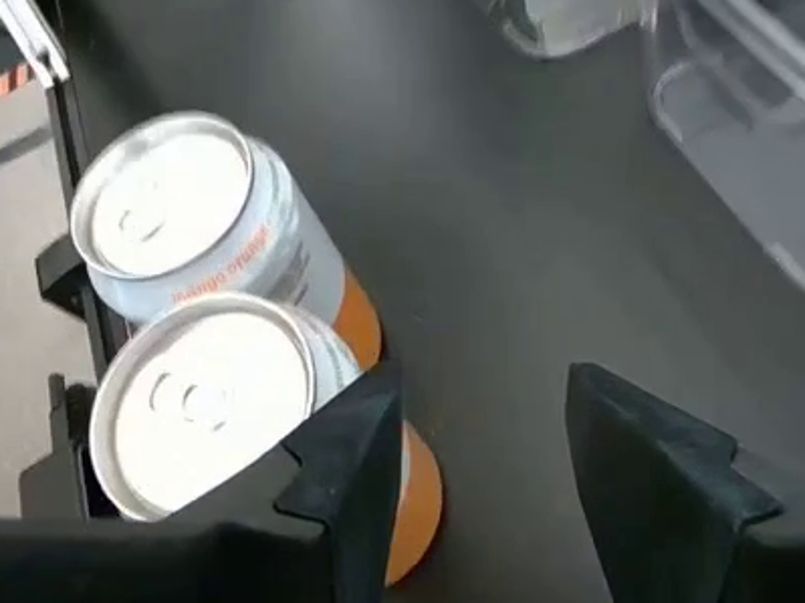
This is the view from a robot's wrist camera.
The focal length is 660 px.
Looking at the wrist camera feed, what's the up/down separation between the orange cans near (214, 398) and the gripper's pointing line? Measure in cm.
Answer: Down: 2.6cm.
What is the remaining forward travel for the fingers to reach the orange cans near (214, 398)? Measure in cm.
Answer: 3.6cm.
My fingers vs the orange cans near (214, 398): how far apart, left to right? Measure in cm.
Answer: Left: 6.0cm.
